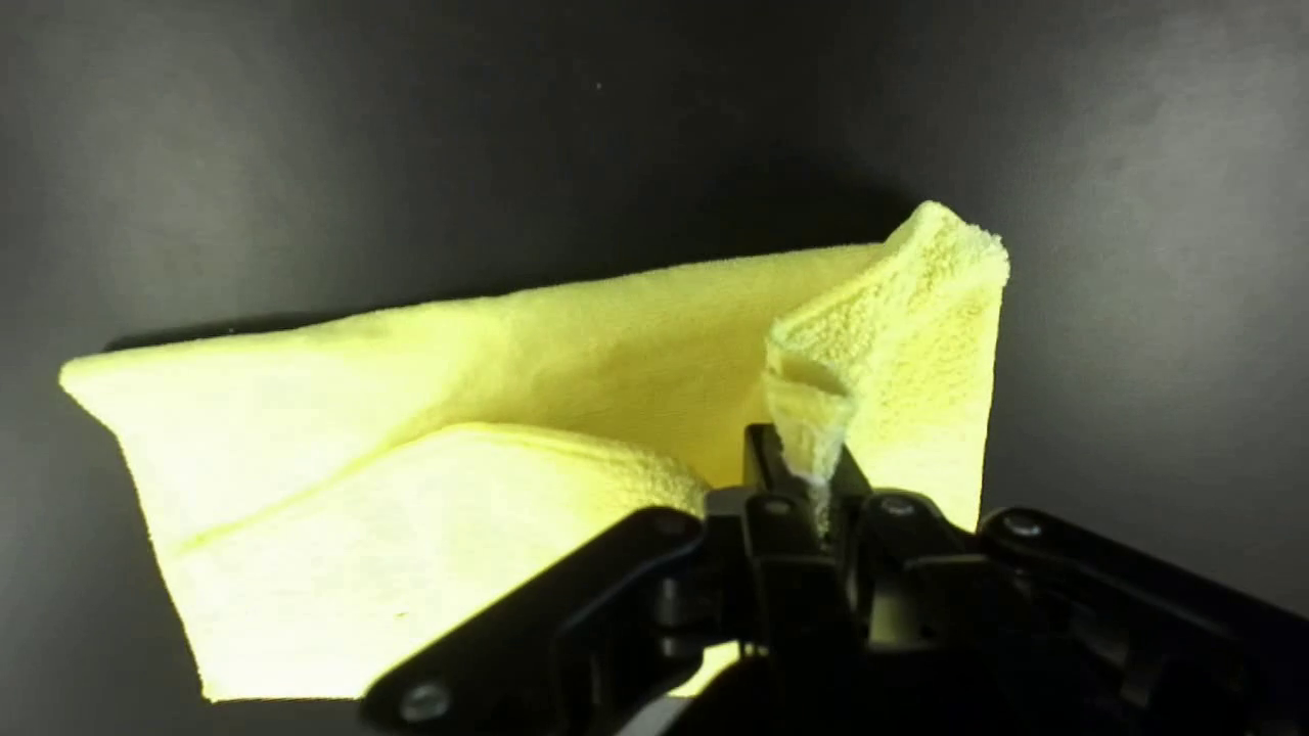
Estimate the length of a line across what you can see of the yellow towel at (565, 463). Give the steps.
Physical size ≈ 31.3 cm
Edges: (151, 539), (990, 386)
Size in pixels = √((990 − 151)² + (539 − 386)²) = 853 px
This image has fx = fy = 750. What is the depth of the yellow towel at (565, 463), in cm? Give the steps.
Distance = focal length × physical size / size in pixels = 750 × 31.3 / 853 = 27.5 cm
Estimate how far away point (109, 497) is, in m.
0.301
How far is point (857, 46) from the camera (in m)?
0.213
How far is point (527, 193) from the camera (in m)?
0.238
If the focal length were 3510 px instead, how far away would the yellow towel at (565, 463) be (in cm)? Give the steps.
Distance = focal length × physical size / size in pixels = 3510 × 31.3 / 853 = 128.8 cm
